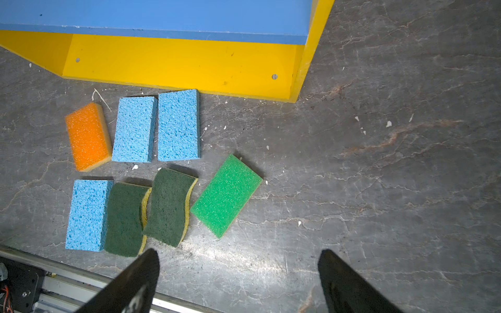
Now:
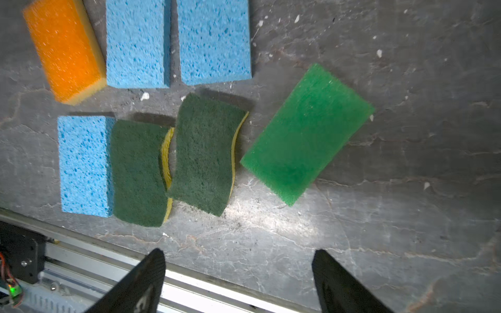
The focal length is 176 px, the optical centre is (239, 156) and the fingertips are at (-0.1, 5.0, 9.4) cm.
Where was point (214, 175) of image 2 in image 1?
[173, 219]
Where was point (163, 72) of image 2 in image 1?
[147, 154]
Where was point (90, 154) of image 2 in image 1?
[93, 205]
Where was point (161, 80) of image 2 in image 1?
[145, 159]
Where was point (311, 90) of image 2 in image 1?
[229, 168]
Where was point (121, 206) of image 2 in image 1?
[110, 242]
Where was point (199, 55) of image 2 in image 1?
[169, 146]
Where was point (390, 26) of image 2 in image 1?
[271, 134]
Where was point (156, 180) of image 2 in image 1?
[136, 222]
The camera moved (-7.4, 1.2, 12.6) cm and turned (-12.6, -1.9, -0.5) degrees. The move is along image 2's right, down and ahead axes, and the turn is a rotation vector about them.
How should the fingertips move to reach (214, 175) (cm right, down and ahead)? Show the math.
Same point in image 1: (173, 219)
Lens distortion: small
Corrected for the turn = (173, 219) rotated by (12.6, 1.9, 0.5) degrees = (182, 177)
Disparity in x = 182 − 214 = -32 px
Pixels from centre = 182 − 239 = -57 px
Depth = (focal length × move right − pixels from centre × move ahead) / disparity = (176 × (-7.4) − (-57) × 12.6) / (-32) = (-1302.4 − (-718.2)) / (-32) = -584.2 / (-32) = 18.3 cm
Right of the camera ≈ -2.6 cm
Down from the camera ≈ 1.8 cm
From the fingertips = (right, down, depth) − fingertips = (-2.6, 1.8, 18.3) − (-0.1, 5.0, 9.4) = (-2.5, -3.2, 8.9) cm
Between the fingers? no
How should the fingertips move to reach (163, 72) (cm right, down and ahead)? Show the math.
Same point in image 1: (147, 154)
Lens distortion: small, but non-square pixels can throw off triangulation
Depth by eye ≈ 19.6 cm
Right of the camera ≈ -8.5 cm
Down from the camera ≈ -8.9 cm
From the fingertips = (right, down, depth) − fingertips = (-8.5, -8.9, 19.6) − (-0.1, 5.0, 9.4) = (-8.4, -13.9, 10.2) cm
Between the fingers? no
